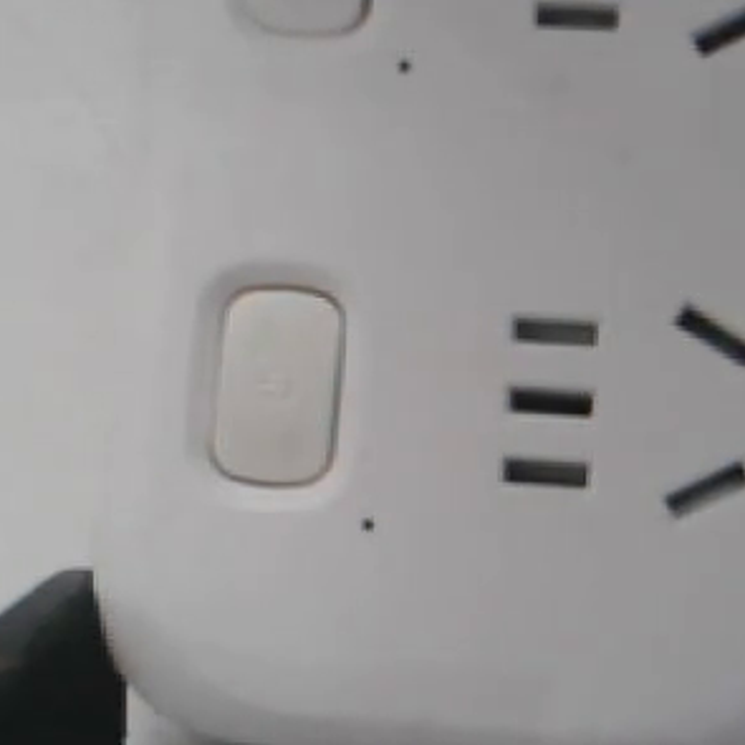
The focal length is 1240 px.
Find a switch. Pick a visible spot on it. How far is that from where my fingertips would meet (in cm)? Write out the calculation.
Where the fingertips would meet: pixel (489, 706), depth: about 12.0 cm
Switch: pixel (284, 332), depth: about 11.3 cm
Ahead = object depth - fingertip depth = 11.3 - 12.0 = -0.7 cm
Right of the fingertips: about -1.9 cm
Down from the fingertips: about -3.6 cm
Distance = sqrt(ahead^2 + right^2 + down^2) = sqrt((-0.7)^2 + (-1.9)^2 + (-3.6)^2) = 4.1 cm
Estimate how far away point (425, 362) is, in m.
0.112
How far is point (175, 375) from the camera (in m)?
0.114
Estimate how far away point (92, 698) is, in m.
0.110
